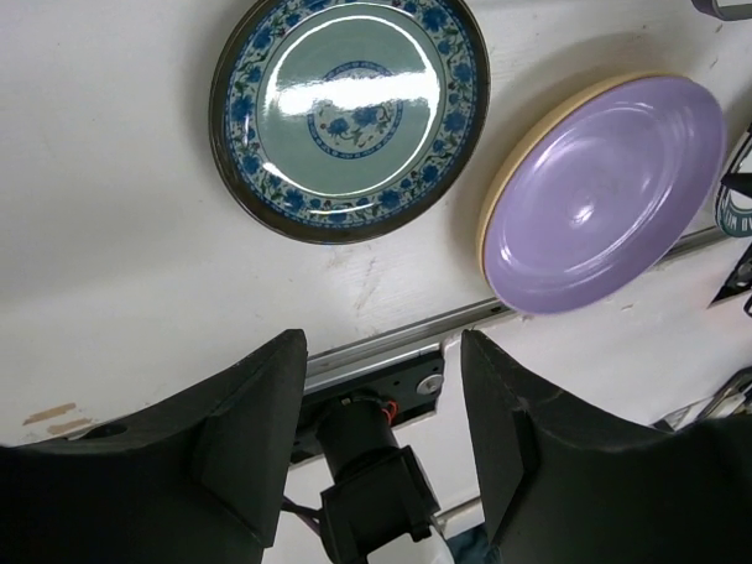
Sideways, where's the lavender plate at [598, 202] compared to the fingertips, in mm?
For the lavender plate at [598, 202]: 164 millimetres right.

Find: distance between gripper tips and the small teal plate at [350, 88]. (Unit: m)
Distance is 0.155 metres.

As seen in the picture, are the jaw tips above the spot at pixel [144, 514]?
Yes.

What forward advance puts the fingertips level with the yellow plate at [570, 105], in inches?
About 7.2 inches.

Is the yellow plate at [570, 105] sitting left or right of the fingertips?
That's right.

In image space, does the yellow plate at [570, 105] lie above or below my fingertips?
The yellow plate at [570, 105] appears above the fingertips in the picture.

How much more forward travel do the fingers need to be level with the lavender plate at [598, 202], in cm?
21.1 centimetres more.

